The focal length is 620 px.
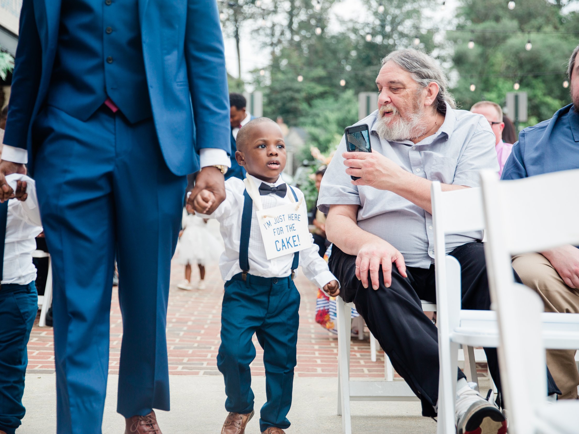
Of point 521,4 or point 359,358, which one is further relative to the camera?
point 521,4

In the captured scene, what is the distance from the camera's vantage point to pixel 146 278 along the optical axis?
2.22 m

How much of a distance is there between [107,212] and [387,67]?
68.3 inches

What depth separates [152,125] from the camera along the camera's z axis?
216 cm

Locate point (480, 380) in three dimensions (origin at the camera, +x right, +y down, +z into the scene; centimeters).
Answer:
(127, 109, 416)

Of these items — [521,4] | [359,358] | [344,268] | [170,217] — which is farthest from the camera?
[521,4]

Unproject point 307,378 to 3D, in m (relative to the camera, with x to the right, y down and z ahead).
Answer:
(0.12, 1.07, 4.11)

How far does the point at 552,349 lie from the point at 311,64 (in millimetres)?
41467

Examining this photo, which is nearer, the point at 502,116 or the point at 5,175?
the point at 5,175

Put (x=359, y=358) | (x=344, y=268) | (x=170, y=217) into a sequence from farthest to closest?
1. (x=359, y=358)
2. (x=344, y=268)
3. (x=170, y=217)

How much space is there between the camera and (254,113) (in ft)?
39.7

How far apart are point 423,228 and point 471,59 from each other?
38.1 meters

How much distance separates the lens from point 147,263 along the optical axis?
2.21 meters

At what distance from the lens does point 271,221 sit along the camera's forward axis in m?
2.85

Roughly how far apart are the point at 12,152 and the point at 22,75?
0.28 m

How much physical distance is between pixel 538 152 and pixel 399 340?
137 cm

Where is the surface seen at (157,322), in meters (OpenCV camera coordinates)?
(-0.48, 0.38, 2.24)

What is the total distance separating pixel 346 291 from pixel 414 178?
0.61 meters

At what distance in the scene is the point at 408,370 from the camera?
96.9 inches

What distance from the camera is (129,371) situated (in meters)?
2.26

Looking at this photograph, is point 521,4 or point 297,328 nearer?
point 297,328

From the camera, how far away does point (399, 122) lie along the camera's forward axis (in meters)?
3.16

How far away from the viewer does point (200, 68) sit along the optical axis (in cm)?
223
